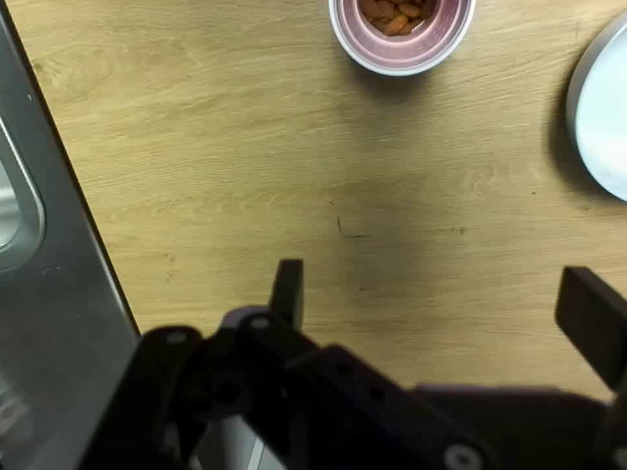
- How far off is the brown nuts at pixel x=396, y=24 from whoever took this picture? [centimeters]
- 40.8 cm.
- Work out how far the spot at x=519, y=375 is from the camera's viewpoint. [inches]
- 23.1 in.
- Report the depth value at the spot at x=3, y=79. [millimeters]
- 505 mm.
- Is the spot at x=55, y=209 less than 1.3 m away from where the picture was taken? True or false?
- True.
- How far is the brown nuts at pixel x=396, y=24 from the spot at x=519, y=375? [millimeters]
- 440 mm.
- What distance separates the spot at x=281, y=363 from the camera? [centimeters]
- 9.9 cm.
